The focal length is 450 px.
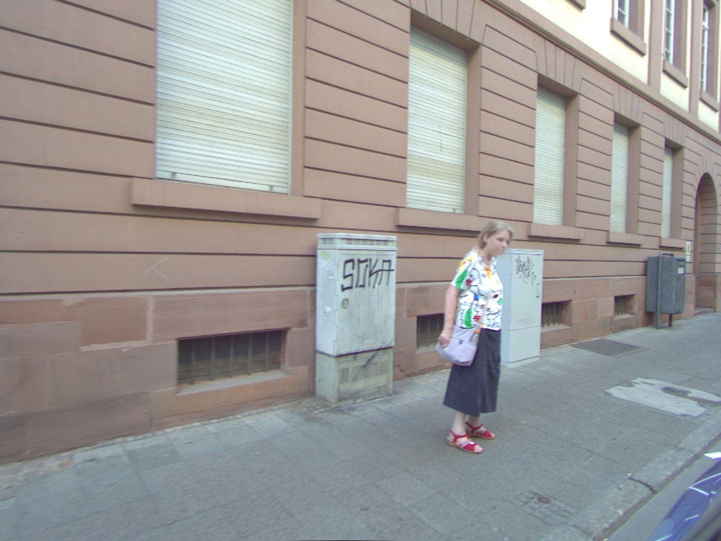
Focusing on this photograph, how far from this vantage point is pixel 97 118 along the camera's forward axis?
3.08 meters

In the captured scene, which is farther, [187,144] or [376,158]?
[376,158]

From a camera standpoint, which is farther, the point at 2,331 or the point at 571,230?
the point at 571,230

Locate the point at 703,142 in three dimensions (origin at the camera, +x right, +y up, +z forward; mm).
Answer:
(8772, 3163, 11763)

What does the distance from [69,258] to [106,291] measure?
0.32 m

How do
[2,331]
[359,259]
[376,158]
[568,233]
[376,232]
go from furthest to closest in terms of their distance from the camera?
[568,233]
[376,158]
[376,232]
[359,259]
[2,331]

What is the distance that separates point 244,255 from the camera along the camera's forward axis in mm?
3812

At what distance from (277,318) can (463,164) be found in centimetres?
345

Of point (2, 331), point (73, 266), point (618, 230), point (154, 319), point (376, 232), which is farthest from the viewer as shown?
point (618, 230)

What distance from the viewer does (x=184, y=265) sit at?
137 inches

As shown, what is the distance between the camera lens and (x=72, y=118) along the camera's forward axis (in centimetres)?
298

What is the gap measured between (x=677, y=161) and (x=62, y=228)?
509 inches

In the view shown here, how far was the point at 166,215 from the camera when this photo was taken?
341 centimetres

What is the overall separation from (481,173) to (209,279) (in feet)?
12.7

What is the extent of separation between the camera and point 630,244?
9.01 meters

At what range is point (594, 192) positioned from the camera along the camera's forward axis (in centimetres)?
792

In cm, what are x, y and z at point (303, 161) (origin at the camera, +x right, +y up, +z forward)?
(-54, 99, 420)

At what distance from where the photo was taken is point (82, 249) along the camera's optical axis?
9.96 ft

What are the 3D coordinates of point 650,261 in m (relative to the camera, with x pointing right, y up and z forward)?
(6.06, 0.18, 9.59)

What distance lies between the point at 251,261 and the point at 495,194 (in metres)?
3.74

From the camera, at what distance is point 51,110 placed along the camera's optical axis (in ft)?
9.54

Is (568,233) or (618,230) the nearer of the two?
(568,233)

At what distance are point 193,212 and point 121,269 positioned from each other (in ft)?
2.23
